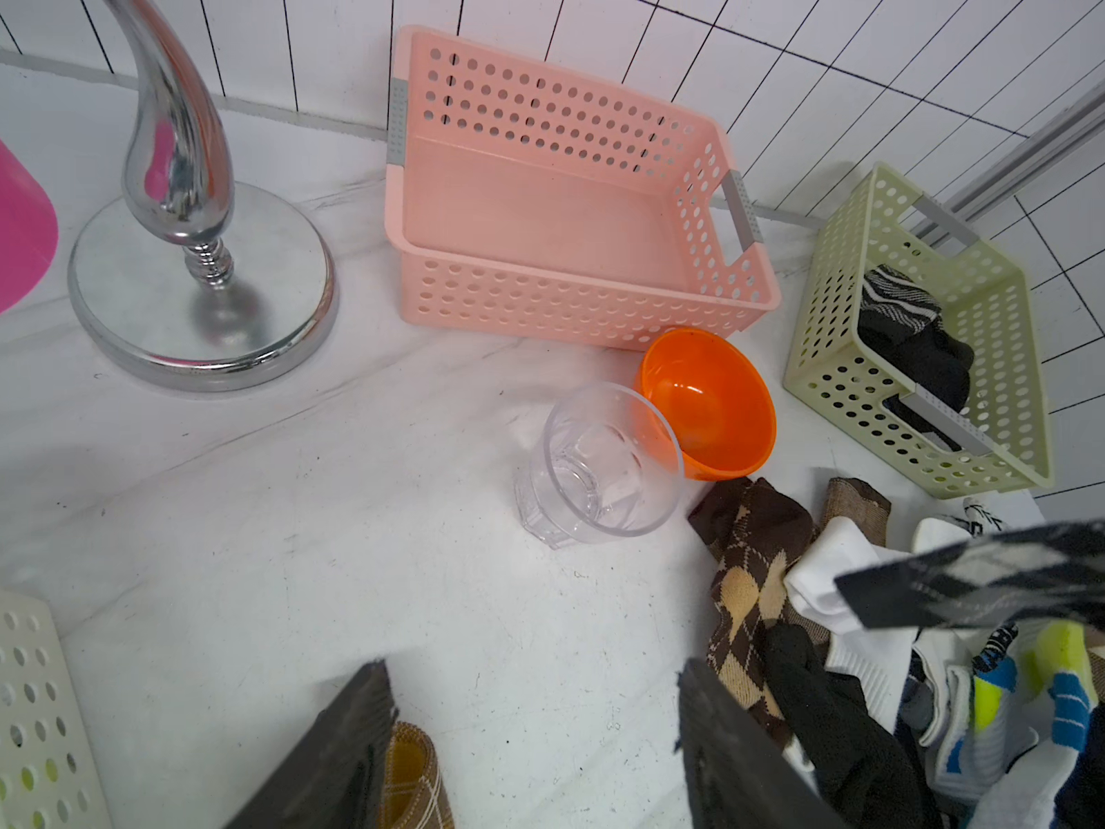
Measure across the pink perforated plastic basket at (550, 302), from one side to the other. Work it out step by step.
Real size ≈ 22.3 cm
Edge pixels: (567, 341), (598, 79)
Size in the image = √((598 - 567)² + (341 - 79)²) = 264 px
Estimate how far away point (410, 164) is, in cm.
39.3
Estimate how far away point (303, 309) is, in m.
0.30
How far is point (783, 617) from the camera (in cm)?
32.0
